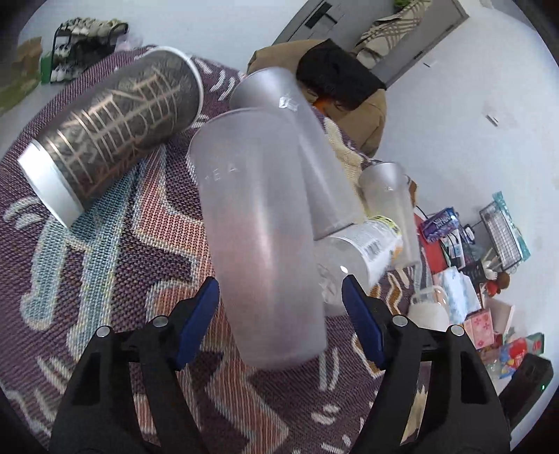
**Of point (130, 329) and point (383, 189), which is a longer way from the camera?**
point (383, 189)

**In this picture, how far from the camera is the frosted translucent plastic cup seen at (259, 238), in mm? Number only.**
111

**Any idea how far point (383, 189) is from the purple patterned woven tablecloth seen at (115, 251), in mm? Number only.**
323

